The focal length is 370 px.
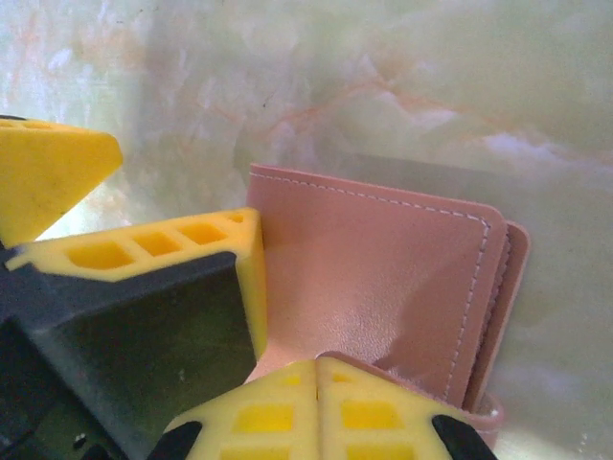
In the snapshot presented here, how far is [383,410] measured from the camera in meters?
0.070

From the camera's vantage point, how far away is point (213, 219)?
0.315 feet

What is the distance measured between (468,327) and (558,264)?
0.024 meters

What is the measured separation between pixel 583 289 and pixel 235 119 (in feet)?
0.369

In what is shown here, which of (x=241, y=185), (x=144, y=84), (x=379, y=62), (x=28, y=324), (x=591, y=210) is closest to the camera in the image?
(x=28, y=324)

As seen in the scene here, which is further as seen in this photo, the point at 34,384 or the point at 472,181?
the point at 472,181

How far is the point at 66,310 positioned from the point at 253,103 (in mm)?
92

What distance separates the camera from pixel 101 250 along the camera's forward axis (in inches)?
2.88

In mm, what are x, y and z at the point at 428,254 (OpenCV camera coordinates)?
(27, 5, 85)

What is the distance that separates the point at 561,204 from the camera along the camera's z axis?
0.078 metres

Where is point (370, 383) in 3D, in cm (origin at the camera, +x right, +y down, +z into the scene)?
(1.2, 3.1, 7.6)

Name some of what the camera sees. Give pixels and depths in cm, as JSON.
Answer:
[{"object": "card holder", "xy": [383, 287], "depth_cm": 9.2}]

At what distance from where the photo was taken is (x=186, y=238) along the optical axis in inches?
3.26

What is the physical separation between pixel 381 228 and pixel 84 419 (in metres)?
0.072

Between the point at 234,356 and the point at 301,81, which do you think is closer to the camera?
the point at 234,356

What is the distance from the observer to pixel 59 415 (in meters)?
0.062

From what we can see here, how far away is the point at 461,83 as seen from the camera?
0.087 m

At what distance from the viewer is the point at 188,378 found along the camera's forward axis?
76 mm
